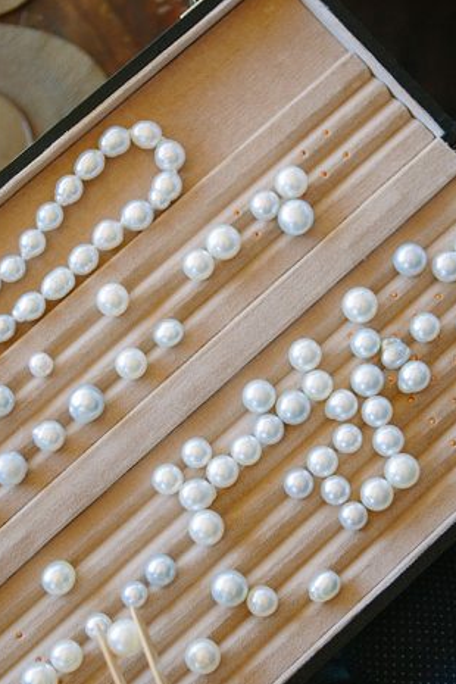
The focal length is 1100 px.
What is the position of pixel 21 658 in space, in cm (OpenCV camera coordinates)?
(-11, 17, 60)

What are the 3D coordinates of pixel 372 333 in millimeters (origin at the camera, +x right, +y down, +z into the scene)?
(80, -5, 615)

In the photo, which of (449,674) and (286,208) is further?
(449,674)

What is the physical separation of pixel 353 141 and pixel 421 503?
0.69 ft

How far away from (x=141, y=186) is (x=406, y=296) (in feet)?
0.54

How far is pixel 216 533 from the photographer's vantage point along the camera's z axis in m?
0.60

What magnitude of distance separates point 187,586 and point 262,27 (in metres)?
0.33

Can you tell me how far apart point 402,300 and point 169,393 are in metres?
0.14

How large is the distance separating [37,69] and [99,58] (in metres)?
0.05

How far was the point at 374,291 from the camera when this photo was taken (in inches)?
24.8

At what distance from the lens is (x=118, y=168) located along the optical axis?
64 cm

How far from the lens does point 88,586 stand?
0.60m

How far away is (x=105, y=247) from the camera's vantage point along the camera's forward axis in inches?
24.9

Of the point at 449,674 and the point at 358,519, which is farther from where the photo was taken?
the point at 449,674

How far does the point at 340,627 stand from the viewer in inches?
23.8

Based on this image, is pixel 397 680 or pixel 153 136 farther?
pixel 397 680

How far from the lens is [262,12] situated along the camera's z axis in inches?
25.6

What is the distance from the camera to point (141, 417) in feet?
2.02

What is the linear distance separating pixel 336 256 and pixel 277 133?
8cm

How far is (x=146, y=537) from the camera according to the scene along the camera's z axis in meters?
0.61

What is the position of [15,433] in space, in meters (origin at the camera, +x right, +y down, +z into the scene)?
(-0.12, 0.05, 0.62)
